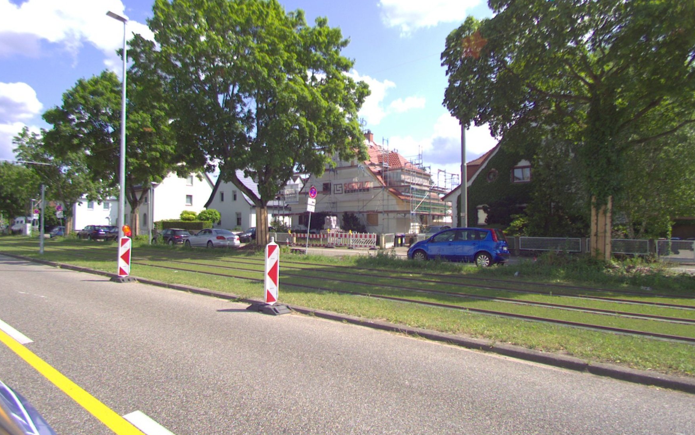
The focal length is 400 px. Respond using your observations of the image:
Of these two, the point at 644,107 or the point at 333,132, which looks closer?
the point at 644,107

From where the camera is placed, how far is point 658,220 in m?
19.2

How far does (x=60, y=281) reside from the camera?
35.1 feet

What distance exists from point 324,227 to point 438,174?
1177 cm

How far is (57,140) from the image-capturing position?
31003 mm

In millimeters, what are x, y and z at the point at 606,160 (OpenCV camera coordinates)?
(7933, -1699, 12370)

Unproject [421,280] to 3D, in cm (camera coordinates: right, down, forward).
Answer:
(209, 172, 1135)

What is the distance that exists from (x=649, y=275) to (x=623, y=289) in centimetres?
165

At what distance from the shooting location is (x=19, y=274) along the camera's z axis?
12.1m

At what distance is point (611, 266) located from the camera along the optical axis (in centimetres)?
1243

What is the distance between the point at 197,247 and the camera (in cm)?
2687

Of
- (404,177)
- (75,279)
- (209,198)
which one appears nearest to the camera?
(75,279)

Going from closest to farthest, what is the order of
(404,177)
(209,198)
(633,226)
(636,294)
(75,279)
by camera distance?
(636,294) → (75,279) → (633,226) → (404,177) → (209,198)

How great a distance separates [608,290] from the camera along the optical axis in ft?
32.5

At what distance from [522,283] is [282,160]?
12637 mm

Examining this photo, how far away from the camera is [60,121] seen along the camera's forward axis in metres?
29.7

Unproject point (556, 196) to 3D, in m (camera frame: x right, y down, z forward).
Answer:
(10.24, -1.01, 19.78)

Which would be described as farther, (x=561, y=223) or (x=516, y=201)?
(x=516, y=201)

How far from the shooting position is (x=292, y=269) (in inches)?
576

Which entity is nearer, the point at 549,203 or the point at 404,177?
the point at 549,203

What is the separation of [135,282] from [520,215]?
71.4 ft

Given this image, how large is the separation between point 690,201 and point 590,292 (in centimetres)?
1136

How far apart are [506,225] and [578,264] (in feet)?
43.2
